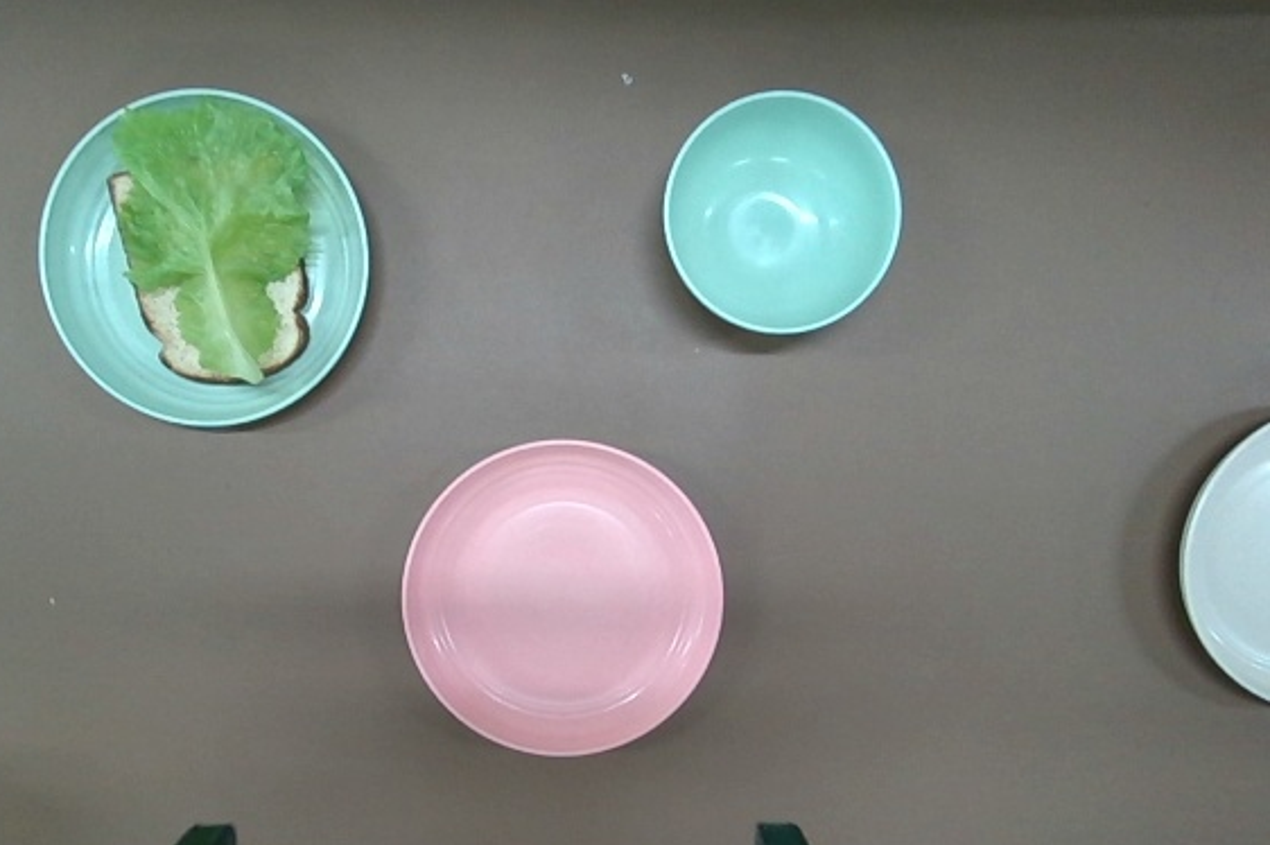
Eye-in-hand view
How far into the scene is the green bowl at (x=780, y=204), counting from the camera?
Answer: 0.534 m.
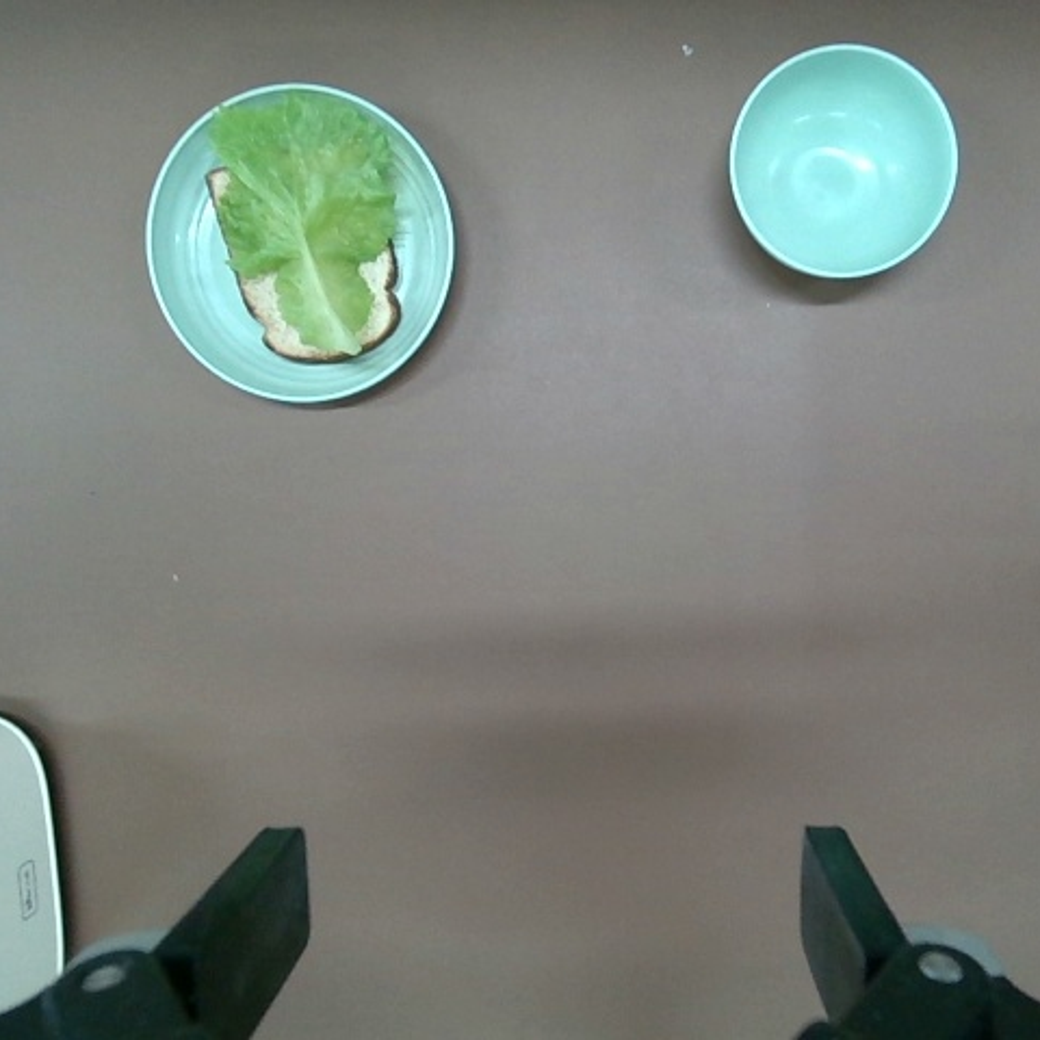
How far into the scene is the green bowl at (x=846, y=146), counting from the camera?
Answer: 0.533 m.
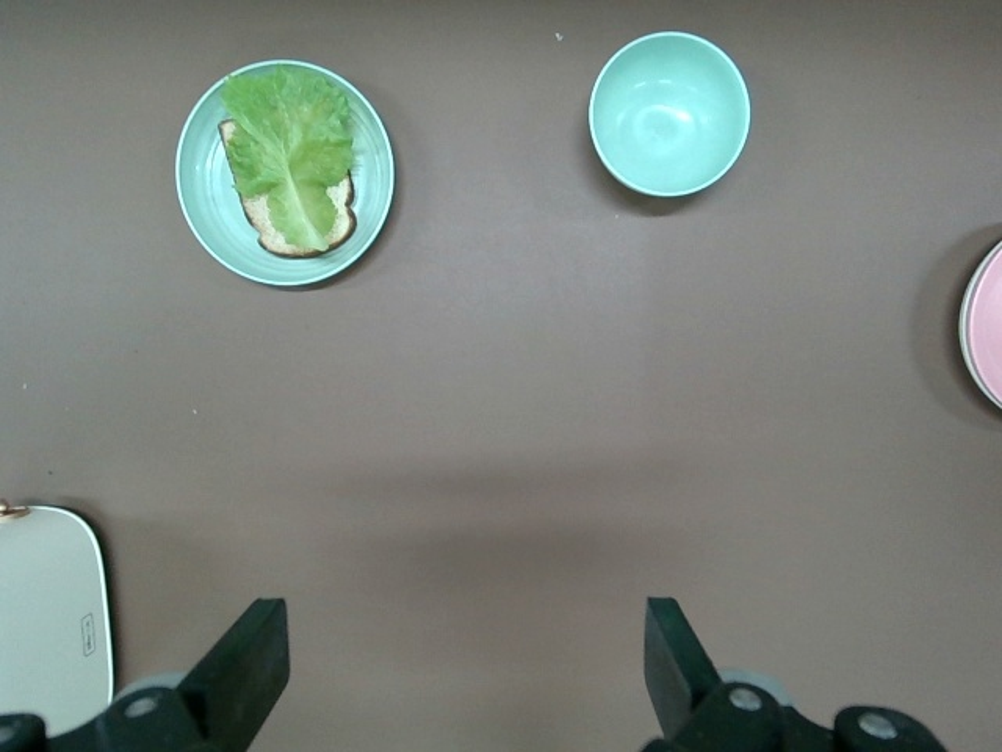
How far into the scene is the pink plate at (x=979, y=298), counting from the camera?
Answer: 0.546 m.
